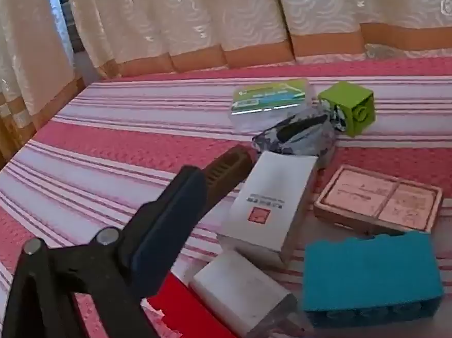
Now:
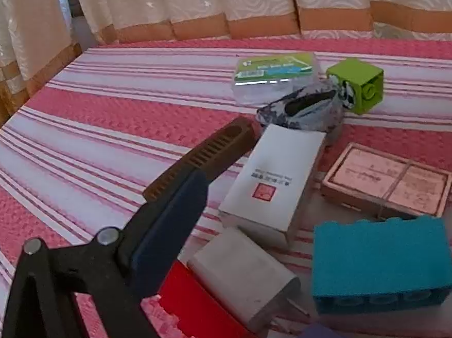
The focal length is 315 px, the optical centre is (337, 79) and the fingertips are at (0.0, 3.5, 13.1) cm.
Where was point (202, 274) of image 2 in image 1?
[202, 293]
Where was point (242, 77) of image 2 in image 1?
[238, 107]
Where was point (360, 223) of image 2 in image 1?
[349, 240]
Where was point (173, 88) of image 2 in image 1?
[174, 119]
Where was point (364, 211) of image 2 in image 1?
[356, 229]
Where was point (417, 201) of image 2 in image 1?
[406, 217]
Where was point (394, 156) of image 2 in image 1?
[384, 175]
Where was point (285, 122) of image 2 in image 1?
[279, 148]
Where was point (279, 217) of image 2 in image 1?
[273, 238]
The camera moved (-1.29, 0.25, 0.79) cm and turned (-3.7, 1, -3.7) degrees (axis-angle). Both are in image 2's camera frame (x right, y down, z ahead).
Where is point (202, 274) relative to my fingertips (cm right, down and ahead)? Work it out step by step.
Same point in image 1: (202, 293)
Lens distortion: too large to triangulate
Depth by eye ≈ 12.3 cm
Right of the camera ≈ -6.6 cm
Down from the camera ≈ 9.7 cm
Offset = (right, down, depth) − fingertips = (-6.6, 9.7, 12.3) − (0.0, 3.5, 13.1) = (-6.6, 6.2, -0.8) cm
Would closing now pinch that exact spot? no
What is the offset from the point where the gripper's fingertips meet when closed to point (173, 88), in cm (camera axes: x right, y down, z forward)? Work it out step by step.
Same point in image 1: (174, 119)
Lens distortion: too large to triangulate
Depth by eye ≈ 31.0 cm
Right of the camera ≈ -17.8 cm
Down from the camera ≈ 1.0 cm
Offset = (right, down, depth) − fingertips = (-17.8, 1.0, 31.0) − (0.0, 3.5, 13.1) = (-17.8, -2.5, 17.9) cm
Would closing now pinch that exact spot? no
